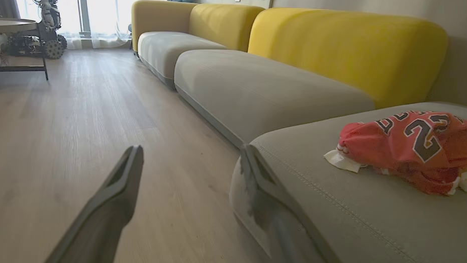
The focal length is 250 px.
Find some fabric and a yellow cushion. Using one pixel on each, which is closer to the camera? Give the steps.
Fabric: pixel (427, 249), depth: about 33.8 cm
Yellow cushion: pixel (375, 51), depth: about 106.0 cm
Comparison: 33.8 < 106.0
Closer: fabric
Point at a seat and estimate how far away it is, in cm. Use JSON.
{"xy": [163, 45], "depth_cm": 197.0}
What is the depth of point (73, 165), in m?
1.02
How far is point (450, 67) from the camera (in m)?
1.03
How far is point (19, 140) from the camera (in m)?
1.17
